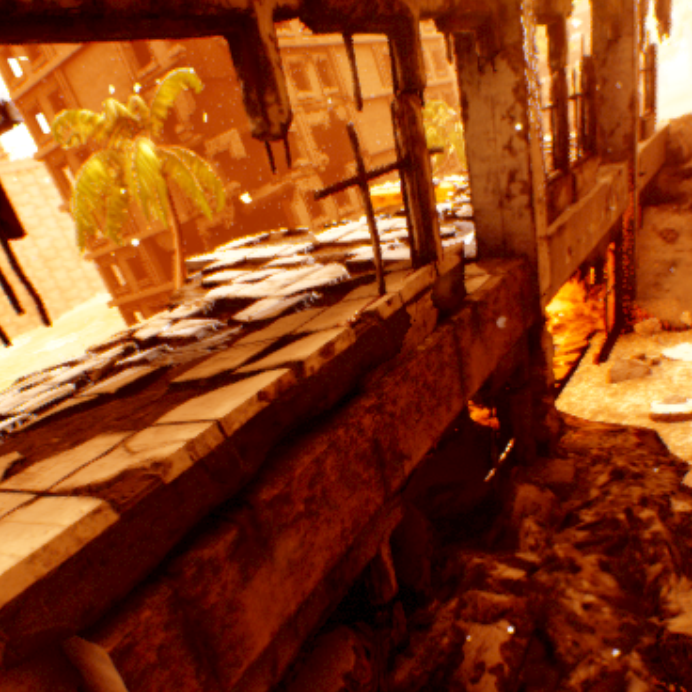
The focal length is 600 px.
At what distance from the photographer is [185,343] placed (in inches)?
214

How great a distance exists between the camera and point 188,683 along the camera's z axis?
7.80 ft

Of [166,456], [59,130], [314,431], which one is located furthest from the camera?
[59,130]

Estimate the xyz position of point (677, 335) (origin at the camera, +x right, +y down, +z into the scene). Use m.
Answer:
(5.30, -0.13, 9.38)

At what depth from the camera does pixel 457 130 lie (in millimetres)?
33294

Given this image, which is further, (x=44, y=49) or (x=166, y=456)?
(x=44, y=49)

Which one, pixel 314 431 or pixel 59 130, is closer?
pixel 314 431

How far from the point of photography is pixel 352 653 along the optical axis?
357 centimetres

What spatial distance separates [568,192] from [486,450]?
3179 mm

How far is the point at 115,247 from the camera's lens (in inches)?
1466

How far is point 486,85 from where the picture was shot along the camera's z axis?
531 cm

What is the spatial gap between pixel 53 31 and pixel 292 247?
6177 mm

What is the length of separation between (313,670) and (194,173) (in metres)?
22.2

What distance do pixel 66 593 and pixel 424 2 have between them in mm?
3882

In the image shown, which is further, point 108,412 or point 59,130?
point 59,130

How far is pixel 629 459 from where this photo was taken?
20.3 ft

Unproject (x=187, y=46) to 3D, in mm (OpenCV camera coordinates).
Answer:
(-8436, -15885, 34465)

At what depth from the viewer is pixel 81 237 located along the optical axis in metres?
21.4

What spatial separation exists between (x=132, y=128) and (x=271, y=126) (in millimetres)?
22889

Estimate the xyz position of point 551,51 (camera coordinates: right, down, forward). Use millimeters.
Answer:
(2213, -3098, 6626)

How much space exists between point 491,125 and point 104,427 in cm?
406

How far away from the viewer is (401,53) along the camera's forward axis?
3949mm

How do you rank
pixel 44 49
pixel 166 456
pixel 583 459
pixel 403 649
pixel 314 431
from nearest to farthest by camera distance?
pixel 166 456 < pixel 314 431 < pixel 403 649 < pixel 583 459 < pixel 44 49
